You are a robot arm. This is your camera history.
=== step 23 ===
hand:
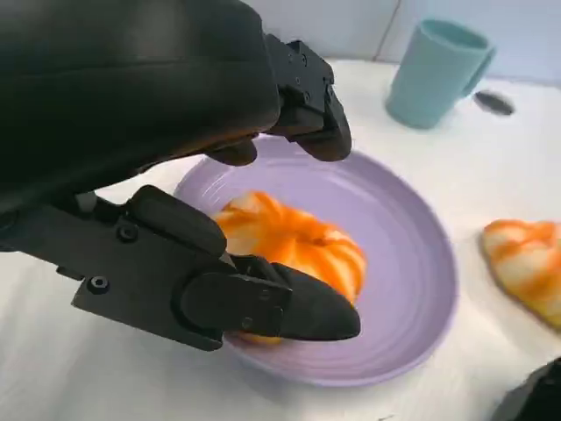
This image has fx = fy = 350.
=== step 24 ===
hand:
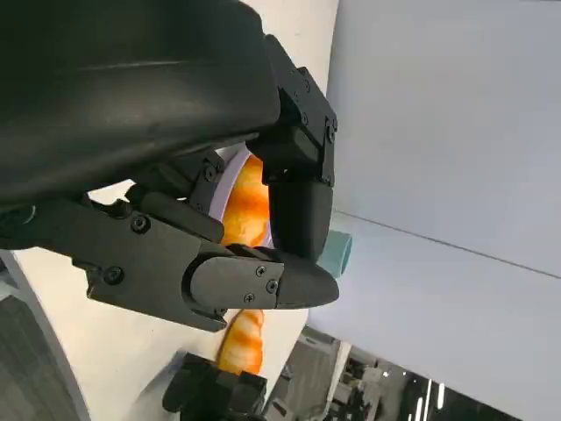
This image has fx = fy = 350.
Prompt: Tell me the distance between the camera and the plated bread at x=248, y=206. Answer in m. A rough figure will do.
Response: About 0.35 m from the camera.

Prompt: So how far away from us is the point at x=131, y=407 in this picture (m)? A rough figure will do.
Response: I'd estimate 0.31 m.

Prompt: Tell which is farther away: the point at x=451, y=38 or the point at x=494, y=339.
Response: Probably the point at x=494, y=339.

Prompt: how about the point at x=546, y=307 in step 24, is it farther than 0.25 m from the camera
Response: yes

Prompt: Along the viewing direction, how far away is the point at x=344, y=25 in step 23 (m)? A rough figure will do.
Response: That's 0.43 m.

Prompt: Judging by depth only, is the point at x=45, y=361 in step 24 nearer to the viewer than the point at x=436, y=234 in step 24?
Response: no

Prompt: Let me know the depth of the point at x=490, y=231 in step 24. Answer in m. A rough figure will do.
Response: 0.55 m or so.

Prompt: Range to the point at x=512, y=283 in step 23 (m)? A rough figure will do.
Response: Depth: 0.26 m.

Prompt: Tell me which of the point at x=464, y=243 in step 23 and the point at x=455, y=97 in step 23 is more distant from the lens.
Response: The point at x=455, y=97 in step 23, by depth.

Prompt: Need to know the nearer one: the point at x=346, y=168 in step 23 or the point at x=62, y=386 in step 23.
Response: The closer one is the point at x=62, y=386 in step 23.

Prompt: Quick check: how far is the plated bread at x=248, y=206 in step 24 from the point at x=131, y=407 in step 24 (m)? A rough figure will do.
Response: Roughly 0.21 m.

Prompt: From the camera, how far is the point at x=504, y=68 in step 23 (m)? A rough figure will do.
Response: Depth: 0.52 m.

